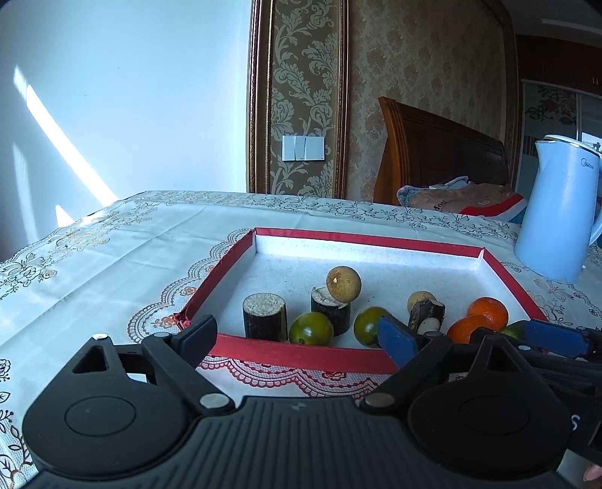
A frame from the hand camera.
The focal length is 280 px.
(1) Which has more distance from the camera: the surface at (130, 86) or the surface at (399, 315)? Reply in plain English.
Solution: The farther one is the surface at (130, 86).
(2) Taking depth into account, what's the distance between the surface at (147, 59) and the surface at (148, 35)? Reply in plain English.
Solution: approx 3.7 inches
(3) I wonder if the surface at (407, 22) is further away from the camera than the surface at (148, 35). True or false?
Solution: True.
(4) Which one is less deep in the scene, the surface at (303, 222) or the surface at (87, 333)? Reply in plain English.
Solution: The surface at (87, 333), it seems.
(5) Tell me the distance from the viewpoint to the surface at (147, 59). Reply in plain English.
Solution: It's 25.0 inches away.
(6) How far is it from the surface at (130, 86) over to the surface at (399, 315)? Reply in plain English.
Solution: Around 36.3 inches.
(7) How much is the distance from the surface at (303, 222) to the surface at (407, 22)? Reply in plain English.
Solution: 55.4 inches or so.
